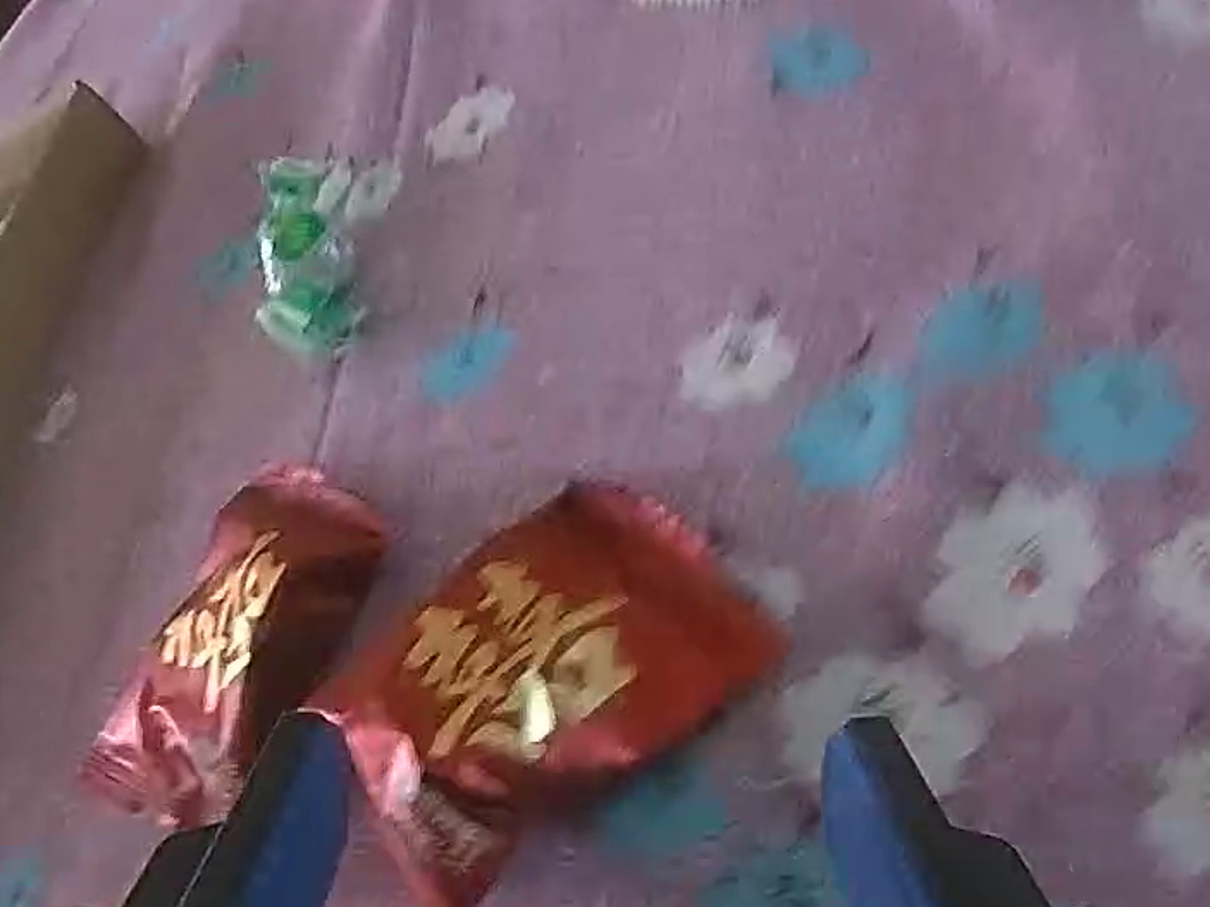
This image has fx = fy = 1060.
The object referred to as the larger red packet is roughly six centimetres long.
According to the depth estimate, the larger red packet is fifteen centimetres from the camera.
